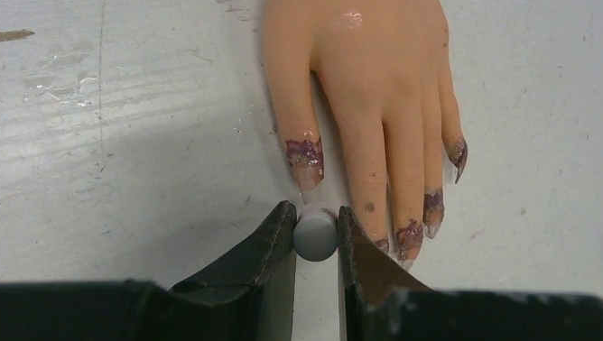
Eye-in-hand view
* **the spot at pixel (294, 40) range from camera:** 155 millimeters
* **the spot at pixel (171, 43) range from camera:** 162 millimeters
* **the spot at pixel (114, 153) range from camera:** 157 millimeters
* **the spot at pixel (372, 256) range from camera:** 92 millimeters
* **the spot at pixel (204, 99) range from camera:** 168 millimeters
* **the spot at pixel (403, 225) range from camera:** 191 millimeters
